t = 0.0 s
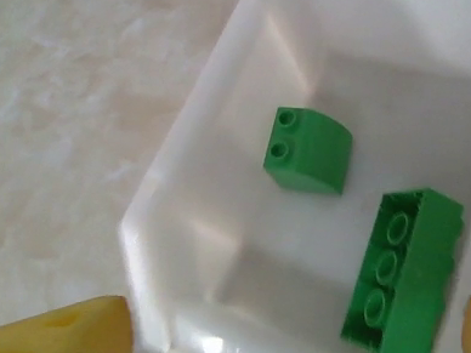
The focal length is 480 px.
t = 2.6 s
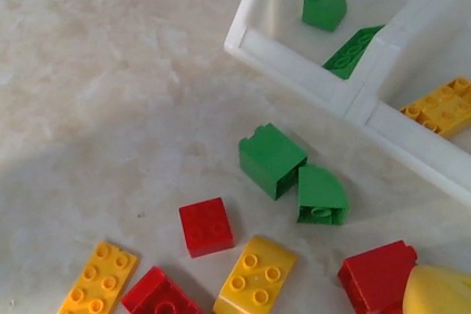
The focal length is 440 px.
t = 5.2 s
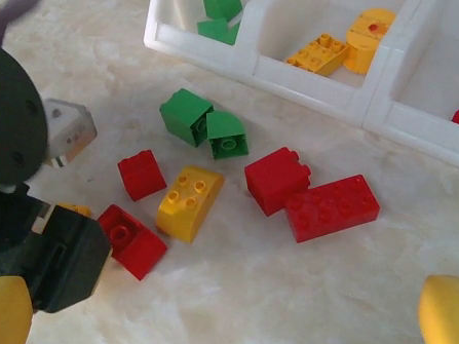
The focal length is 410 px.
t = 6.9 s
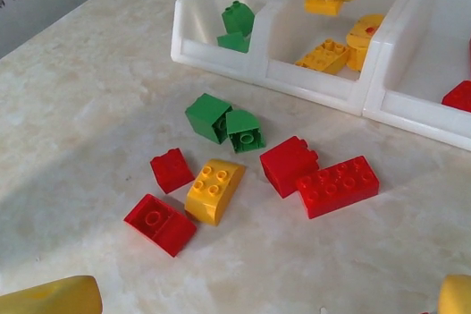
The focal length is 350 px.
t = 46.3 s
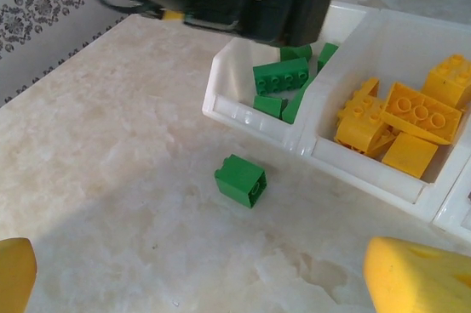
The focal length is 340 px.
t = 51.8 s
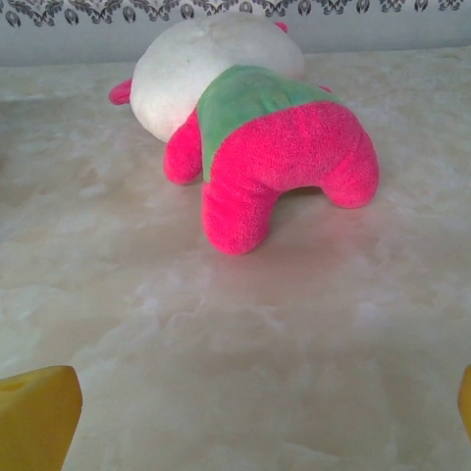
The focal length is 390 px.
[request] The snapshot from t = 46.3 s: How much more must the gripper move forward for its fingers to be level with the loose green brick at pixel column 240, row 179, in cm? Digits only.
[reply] 19.8
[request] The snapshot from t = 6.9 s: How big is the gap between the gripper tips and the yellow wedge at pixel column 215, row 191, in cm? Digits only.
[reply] 22.0
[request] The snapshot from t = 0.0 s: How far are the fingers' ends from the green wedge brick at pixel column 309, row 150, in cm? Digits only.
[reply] 12.6
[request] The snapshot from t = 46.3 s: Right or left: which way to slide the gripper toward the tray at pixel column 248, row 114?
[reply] right
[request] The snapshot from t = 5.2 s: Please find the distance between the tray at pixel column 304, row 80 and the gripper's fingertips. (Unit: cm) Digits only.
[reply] 27.5
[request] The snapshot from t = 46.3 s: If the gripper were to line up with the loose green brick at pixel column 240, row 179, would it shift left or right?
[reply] right
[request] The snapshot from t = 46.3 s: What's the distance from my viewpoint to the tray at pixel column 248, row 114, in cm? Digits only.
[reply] 35.3
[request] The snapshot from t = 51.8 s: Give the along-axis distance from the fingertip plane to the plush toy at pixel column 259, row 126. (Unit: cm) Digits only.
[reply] 12.0
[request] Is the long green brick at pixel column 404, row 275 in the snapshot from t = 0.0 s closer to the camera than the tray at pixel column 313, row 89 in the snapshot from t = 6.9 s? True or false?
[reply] True
